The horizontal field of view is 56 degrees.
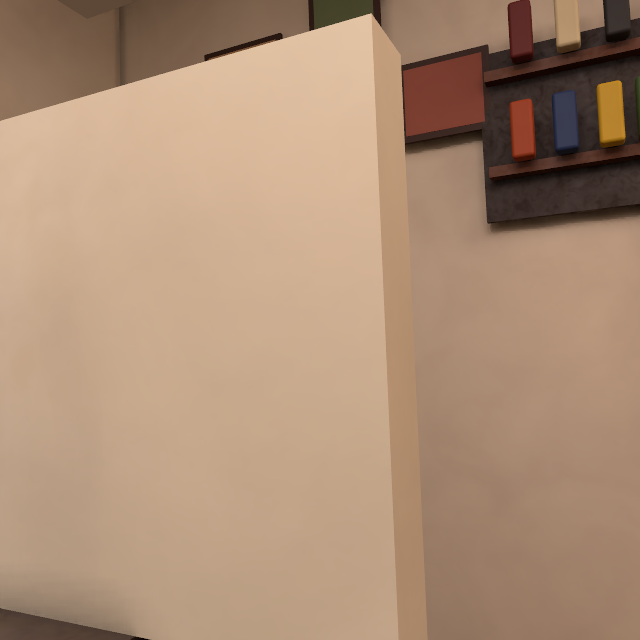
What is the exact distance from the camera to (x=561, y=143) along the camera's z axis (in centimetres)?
160.9

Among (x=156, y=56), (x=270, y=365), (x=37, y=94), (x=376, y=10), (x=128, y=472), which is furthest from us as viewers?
(x=156, y=56)

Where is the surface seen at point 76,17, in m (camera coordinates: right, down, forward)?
(-0.914, -1.135, 2.274)

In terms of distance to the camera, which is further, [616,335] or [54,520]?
[616,335]

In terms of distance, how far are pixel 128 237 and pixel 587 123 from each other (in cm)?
157.1

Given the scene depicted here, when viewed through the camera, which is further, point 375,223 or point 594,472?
point 594,472

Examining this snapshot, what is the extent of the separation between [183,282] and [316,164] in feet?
0.418

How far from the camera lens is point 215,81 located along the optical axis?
0.428 metres

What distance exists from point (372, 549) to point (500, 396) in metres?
1.508

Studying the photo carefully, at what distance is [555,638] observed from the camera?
1696 millimetres

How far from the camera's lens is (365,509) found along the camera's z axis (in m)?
0.368

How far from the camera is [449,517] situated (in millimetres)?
1834

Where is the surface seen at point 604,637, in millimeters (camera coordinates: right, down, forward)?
(772, 862, 1645)

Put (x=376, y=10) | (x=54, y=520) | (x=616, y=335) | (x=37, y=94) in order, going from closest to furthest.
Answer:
(x=54, y=520) < (x=616, y=335) < (x=376, y=10) < (x=37, y=94)

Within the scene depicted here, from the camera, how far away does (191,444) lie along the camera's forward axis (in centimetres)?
42.4

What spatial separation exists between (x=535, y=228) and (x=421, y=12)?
2.611ft

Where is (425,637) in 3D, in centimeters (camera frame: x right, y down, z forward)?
(7.0, 21.2, 40.5)

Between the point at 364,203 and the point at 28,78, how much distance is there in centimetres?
210.8

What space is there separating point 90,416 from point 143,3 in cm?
244.0

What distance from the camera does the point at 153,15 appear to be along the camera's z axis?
240.7 cm

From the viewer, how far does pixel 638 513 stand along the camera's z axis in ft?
5.320

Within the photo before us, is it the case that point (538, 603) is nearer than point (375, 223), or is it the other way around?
point (375, 223)

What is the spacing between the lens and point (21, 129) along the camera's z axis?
51.1 cm
